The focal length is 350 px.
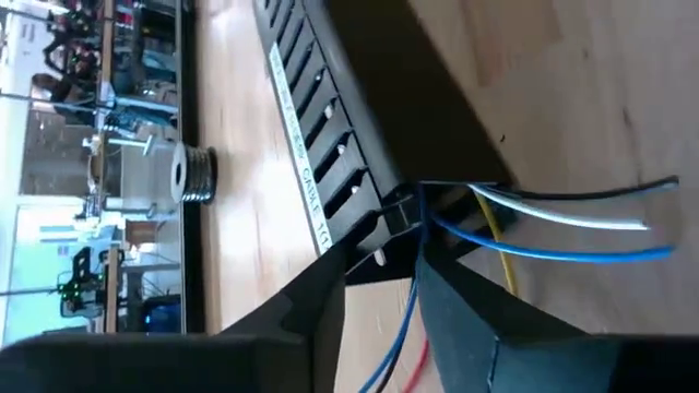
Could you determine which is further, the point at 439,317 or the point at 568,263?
the point at 568,263

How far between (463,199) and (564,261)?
0.037 meters

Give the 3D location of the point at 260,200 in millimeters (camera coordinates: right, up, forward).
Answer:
(-77, -1, 297)

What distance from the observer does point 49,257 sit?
7.777 feet

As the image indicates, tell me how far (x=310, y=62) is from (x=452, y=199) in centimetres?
7.1

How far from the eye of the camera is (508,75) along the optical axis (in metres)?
0.130

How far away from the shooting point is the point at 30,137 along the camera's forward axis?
92.30 inches

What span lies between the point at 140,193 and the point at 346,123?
291.7 centimetres

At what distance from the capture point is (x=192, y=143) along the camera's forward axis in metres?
0.459

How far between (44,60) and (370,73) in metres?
3.015

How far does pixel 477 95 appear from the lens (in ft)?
0.458

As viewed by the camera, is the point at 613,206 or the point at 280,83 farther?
the point at 280,83

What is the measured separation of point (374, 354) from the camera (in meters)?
0.178

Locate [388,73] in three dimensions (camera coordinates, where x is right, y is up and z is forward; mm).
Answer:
(12, 42, 119)

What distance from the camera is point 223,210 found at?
372 millimetres

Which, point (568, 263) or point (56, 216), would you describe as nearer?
point (568, 263)

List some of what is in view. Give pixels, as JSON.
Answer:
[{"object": "cables", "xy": [568, 219]}]

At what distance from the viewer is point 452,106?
0.408 ft
